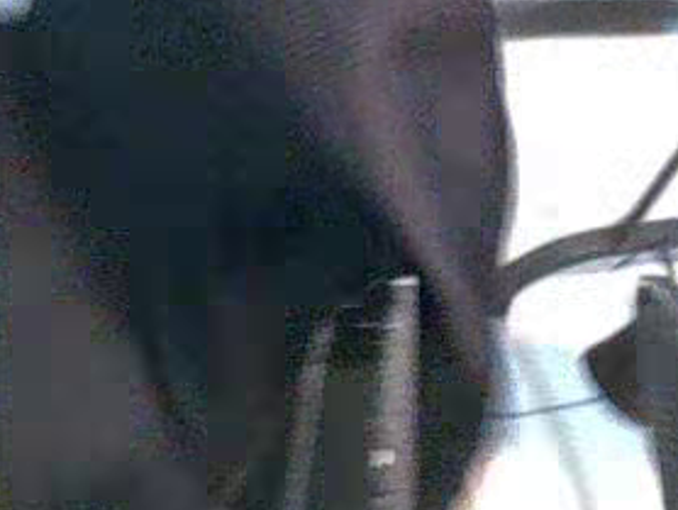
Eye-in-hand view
Q: Give me the range from the camera to pixel (281, 462). Give it in centimeters. Roughly is fine.
A: About 8 centimetres.
Q: Tell me: pixel (574, 381) or pixel (367, 455), which is nearer the camera?
A: Pixel (367, 455).
Q: How far does the camera sit from pixel (364, 496)? Give it in centimeters. Roughly is fine.
A: About 8 centimetres.
Q: depth check: pixel (357, 489) beyond pixel (403, 267)?
A: No.
Q: How far do you reckon pixel (357, 489) is from pixel (306, 69)? Give it in centimeters. Roughly is fine.
A: About 5 centimetres.
Q: Find the distance between pixel (306, 69) and the camera. Give it in centimeters. Roughly is fine.
A: About 10 centimetres.
Q: In the actual world, pixel (574, 381) is how far from pixel (364, 496)? Give it in centimeters. Roughly is fine.
A: About 87 centimetres.
